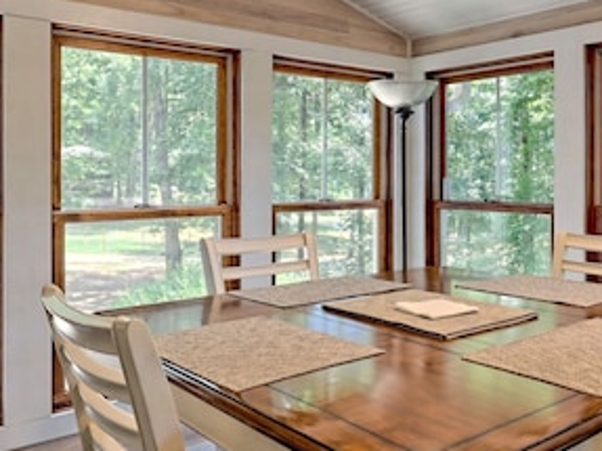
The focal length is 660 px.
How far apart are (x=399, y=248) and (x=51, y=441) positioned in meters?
1.91

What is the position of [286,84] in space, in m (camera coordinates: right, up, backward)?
(-0.06, 0.73, -3.49)

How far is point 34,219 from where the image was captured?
281cm

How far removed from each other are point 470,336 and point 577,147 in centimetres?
167

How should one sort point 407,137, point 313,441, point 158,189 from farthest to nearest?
point 407,137 → point 158,189 → point 313,441

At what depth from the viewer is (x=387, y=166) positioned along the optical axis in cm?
390

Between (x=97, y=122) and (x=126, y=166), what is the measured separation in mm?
219

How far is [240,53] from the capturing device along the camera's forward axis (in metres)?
3.24

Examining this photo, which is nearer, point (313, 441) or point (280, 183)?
point (313, 441)

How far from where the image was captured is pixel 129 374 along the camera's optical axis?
1.11 m

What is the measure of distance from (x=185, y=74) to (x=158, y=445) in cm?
234

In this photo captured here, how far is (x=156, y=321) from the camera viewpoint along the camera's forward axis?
1926 mm

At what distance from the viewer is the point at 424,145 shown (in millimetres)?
3781

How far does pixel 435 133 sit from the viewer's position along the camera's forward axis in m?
3.78

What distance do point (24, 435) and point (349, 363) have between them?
1.86 meters

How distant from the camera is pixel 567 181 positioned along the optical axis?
2929 mm

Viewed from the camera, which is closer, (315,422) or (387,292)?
(315,422)

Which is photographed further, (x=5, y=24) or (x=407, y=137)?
(x=407, y=137)

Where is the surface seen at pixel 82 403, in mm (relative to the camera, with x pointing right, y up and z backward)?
(-418, -351, -1479)

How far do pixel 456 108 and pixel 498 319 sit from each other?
2219 mm

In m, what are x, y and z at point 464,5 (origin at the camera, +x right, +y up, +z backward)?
(0.82, 1.11, -3.20)

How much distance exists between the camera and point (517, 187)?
3.34m

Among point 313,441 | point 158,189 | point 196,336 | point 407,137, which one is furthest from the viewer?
point 407,137
